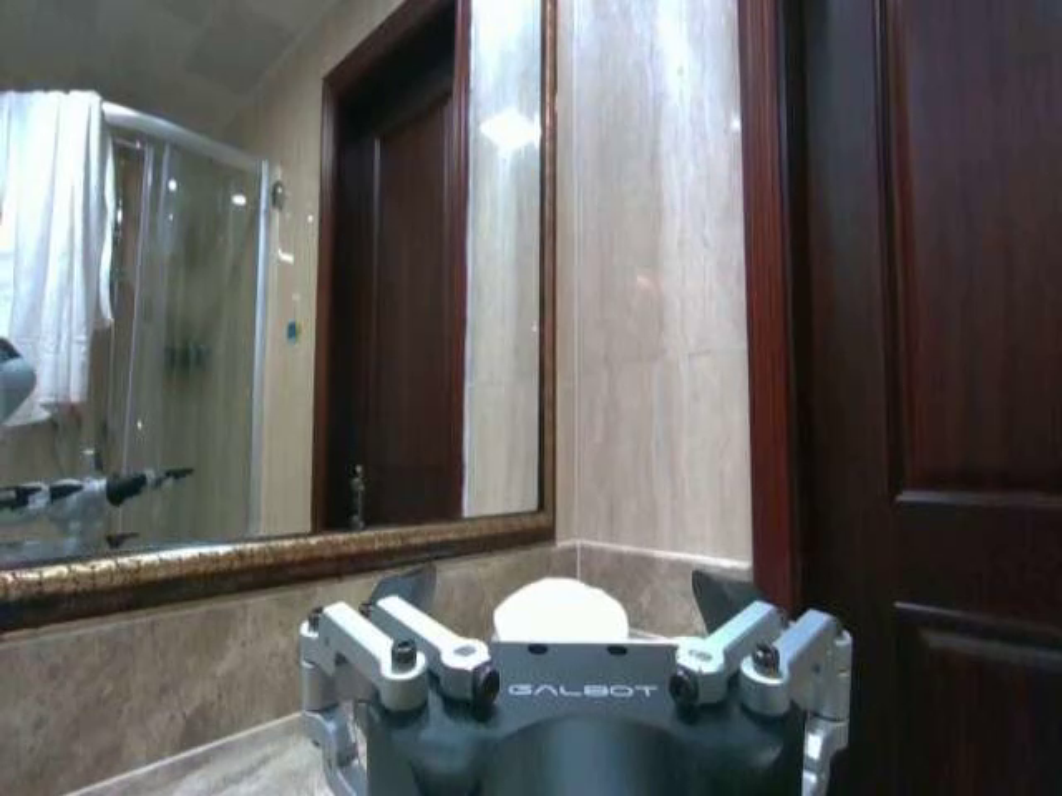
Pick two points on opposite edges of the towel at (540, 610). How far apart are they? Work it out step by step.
Actual size ≈ 21.4 cm
Edges: (493, 610), (624, 610)
Size in pixels = 624 - 493 = 131 px
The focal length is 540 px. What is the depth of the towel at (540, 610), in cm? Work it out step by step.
Depth = focal length × actual size / size in pixels = 540 × 21.4 / 131 = 88.2 cm
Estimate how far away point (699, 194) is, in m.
1.026
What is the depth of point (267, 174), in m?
2.144
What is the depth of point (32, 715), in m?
0.513
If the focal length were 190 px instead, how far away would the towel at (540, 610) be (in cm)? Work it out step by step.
Depth = focal length × actual size / size in pixels = 190 × 21.4 / 131 = 31.0 cm
